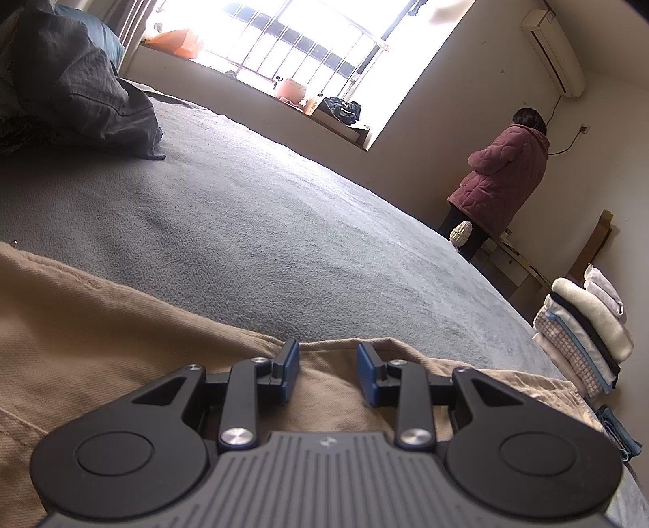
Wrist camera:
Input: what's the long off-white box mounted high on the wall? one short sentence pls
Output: It's a wall-mounted air conditioner unit.
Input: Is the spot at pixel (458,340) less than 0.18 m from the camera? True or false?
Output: False.
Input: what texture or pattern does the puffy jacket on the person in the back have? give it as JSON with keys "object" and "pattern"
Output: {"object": "puffy jacket", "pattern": "quilted"}
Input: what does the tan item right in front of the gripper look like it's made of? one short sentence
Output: It looks like woven cotton-type fabric.
